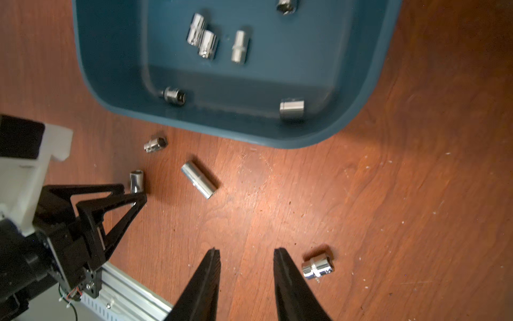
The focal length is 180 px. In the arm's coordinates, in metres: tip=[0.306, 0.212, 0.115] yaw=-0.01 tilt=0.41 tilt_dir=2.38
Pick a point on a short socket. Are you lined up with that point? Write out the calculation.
Short socket: pixel (209, 41)
Going straight down, the gripper lands at: (280, 191)
Error right in the picture ≈ -0.071 m
Error up in the picture ≈ 0.138 m
Picture right, in the arm's axes = (cos(yaw), sin(yaw)) = (cos(-0.01), sin(-0.01)) = (1.000, -0.010)
Picture up, in the arm's axes = (-sin(yaw), cos(yaw)) = (0.010, 1.000)
Move = error right × picture right + error up × picture up = -0.071 × (1.000, -0.010) + 0.138 × (0.010, 1.000) = (-0.070, 0.139) m
Goal = tip + move = (0.306, 0.212) + (-0.070, 0.139) = (0.236, 0.351) m
Distance to move = √((-0.070)² + 0.139²) = 0.156 m
Lined up (within 0.02 m)? 0.156 ≥ 0.02, so no
